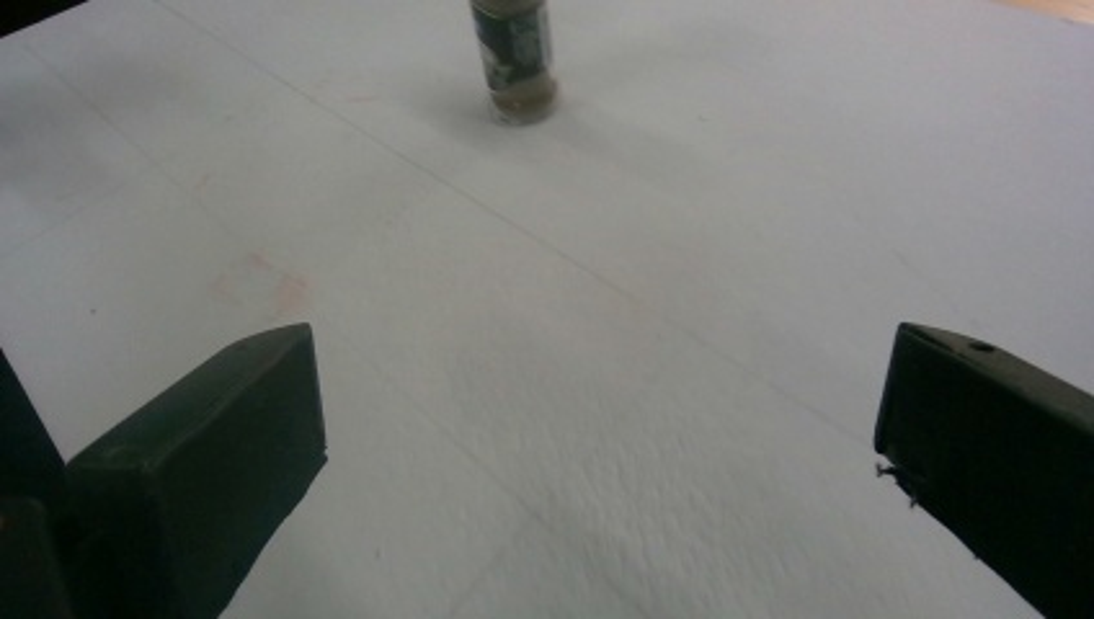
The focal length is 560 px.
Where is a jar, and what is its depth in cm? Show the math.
Pixel: (514, 60)
Endpoints: (484, 62), (550, 55)
Size in pixels = √((550 - 484)² + (62 - 55)²) = 66 px
Physical size ≈ 3.6 cm
Distance = focal length × physical size / size in pixels = 560 × 3.6 / 66 = 30.5 cm
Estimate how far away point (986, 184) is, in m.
0.255
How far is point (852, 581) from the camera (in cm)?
17.1
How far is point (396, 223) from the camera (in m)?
0.280
